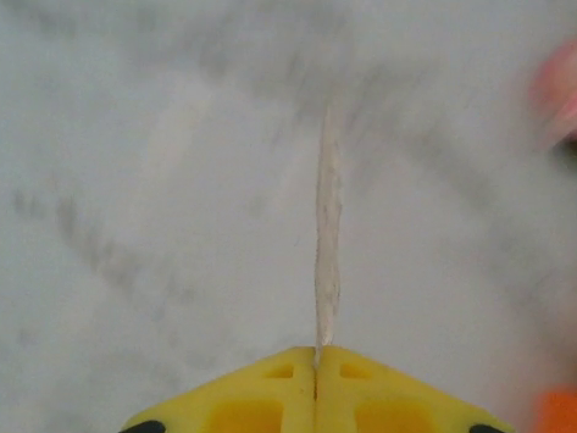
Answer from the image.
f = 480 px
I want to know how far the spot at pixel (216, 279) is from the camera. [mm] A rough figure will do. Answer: About 232 mm.
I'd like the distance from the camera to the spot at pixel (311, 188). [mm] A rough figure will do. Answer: About 239 mm.
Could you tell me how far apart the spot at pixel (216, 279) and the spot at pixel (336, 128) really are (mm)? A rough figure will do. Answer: About 96 mm.
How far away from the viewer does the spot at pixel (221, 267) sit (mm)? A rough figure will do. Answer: About 233 mm.
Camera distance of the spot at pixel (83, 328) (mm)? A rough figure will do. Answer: About 225 mm.
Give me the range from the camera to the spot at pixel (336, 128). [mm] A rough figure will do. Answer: About 242 mm.
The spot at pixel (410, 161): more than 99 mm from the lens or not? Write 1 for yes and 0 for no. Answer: 1
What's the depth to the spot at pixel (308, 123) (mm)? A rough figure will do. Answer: About 241 mm.
